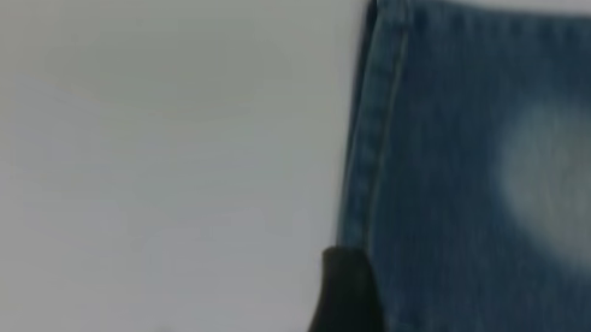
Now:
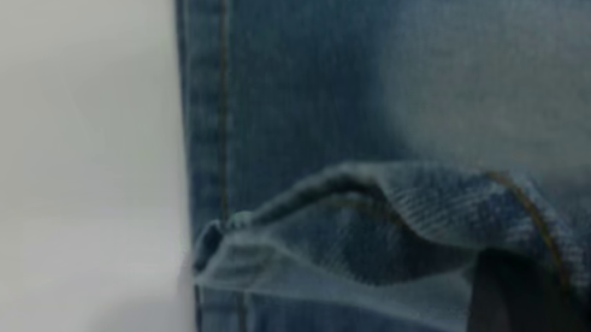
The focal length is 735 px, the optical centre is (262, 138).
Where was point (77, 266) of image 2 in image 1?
[277, 212]
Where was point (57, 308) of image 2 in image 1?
[260, 237]
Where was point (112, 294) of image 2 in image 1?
[298, 237]
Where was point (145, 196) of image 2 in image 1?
[329, 176]
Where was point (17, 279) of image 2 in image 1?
[236, 211]
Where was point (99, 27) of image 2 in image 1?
[313, 52]
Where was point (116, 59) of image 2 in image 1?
[322, 77]
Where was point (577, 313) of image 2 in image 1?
on the gripper
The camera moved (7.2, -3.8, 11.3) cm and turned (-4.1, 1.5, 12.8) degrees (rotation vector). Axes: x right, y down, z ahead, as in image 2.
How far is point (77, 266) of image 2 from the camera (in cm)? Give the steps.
Same point in image 1: (277, 212)
Lens distortion: small
Corrected for the turn = (277, 212) rotated by (4.1, -1.5, -12.8) degrees = (268, 157)
Parallax in x = 268 - 77 = 191 px
Pixels from centre = 268 - 262 = 6 px
Depth = (focal length × move right - pixels from centre × move ahead) / parallax = (735 × 7.2 - 6 × 11.3) / 191 = (5292 - 67.8) / 191 = 5224.2 / 191 = 27.4 cm
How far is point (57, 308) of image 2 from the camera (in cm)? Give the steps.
Same point in image 1: (260, 237)
Lens distortion: small
Corrected for the turn = (260, 237) rotated by (4.1, -1.5, -12.8) degrees = (257, 184)
Parallax in x = 257 - 57 = 200 px
Pixels from centre = 257 - 262 = -5 px
Depth = (focal length × move right - pixels from centre × move ahead) / parallax = (735 × 7.2 - (-5) × 11.3) / 200 = (5292 - (-56.5)) / 200 = 5348.5 / 200 = 26.7 cm
